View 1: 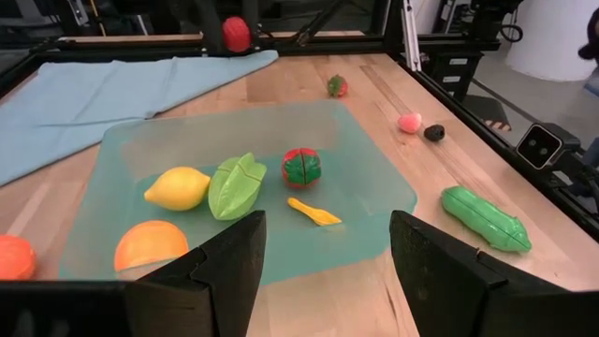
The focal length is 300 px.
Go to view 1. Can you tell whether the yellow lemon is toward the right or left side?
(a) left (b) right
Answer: (a)
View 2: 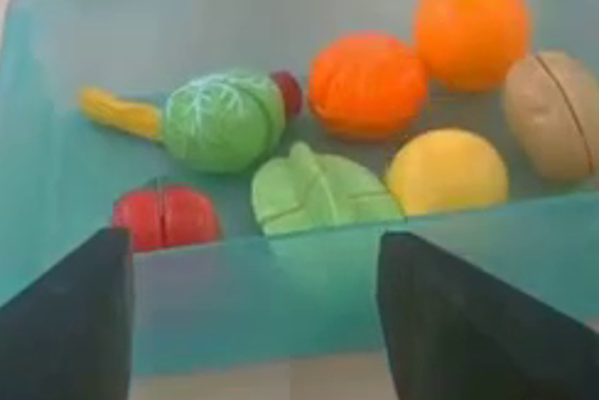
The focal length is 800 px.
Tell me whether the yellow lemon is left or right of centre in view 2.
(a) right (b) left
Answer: (a)
